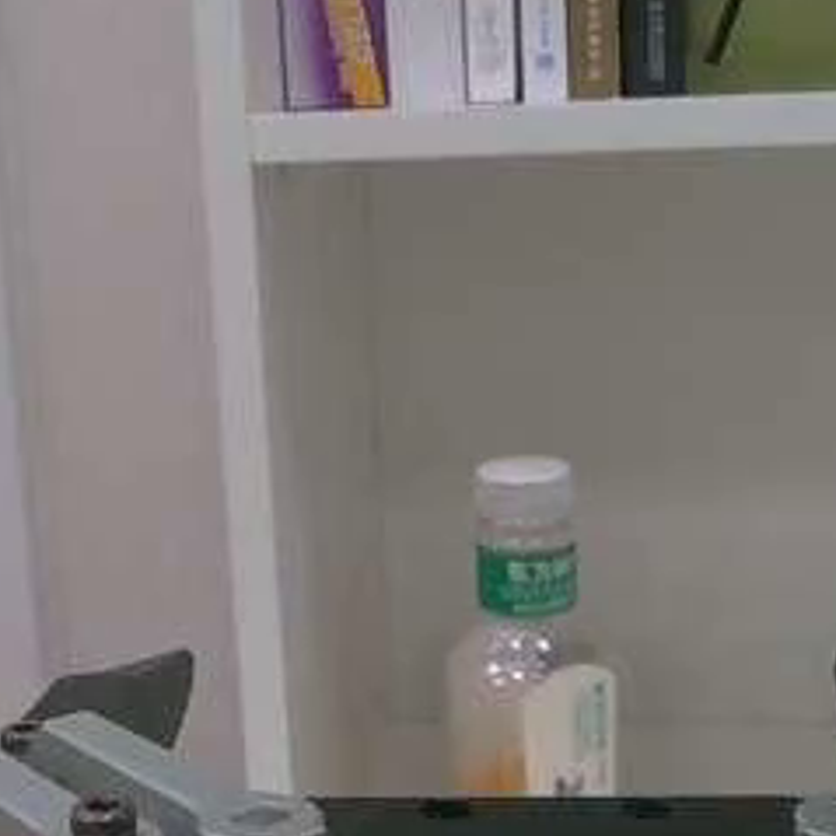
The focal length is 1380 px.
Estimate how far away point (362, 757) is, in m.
0.70
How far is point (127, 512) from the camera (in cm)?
80.7
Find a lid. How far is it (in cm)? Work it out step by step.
Position in the image: (529, 484)
Opposite edges: (477, 487), (571, 487)
Span in the image = 571 − 477 = 94 px
Real span ≈ 3.7 cm
Depth = focal length × real span / span in the image = 1380 × 3.7 / 94 = 54.3 cm
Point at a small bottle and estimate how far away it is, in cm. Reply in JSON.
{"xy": [529, 711], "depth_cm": 53.6}
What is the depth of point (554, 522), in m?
0.54
